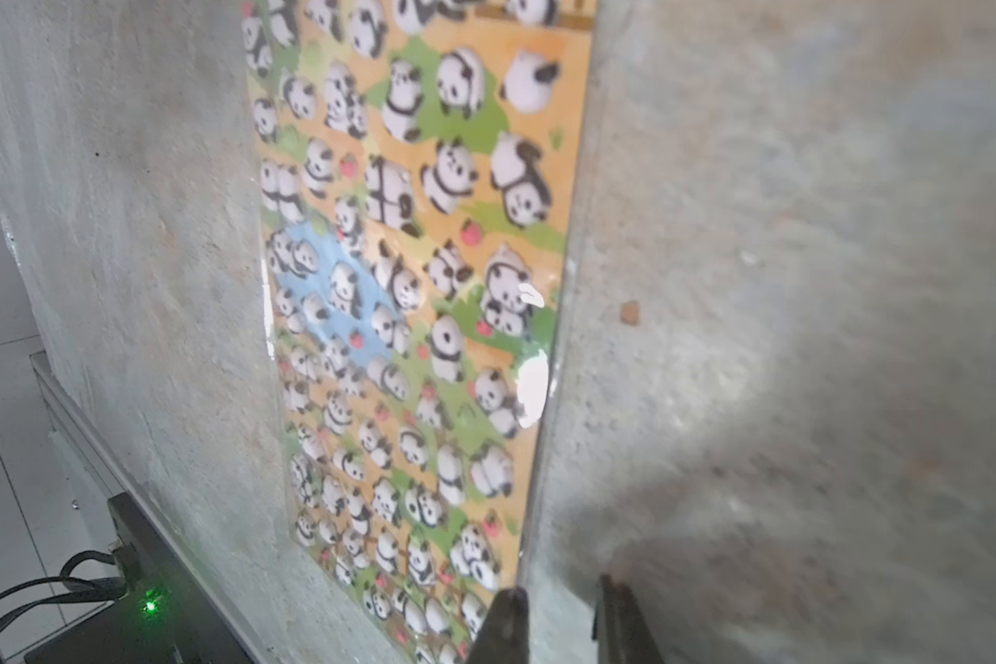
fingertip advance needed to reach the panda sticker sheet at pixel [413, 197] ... 3.5 cm
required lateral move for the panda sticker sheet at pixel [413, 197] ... Left
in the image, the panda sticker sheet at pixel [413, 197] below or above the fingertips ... Above
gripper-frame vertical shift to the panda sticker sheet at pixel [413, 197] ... Up: 6.0 cm
